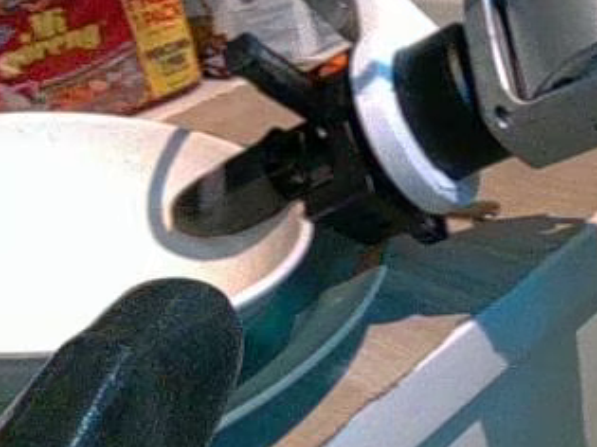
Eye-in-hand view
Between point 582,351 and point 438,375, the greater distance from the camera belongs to point 582,351.
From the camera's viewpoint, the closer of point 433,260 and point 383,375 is point 383,375.
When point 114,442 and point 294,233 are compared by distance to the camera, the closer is point 114,442.
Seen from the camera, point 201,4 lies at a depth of fifty-nine centimetres.
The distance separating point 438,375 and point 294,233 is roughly eight centimetres.
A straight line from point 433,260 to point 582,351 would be eleven centimetres long.
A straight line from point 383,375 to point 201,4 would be forty centimetres long.
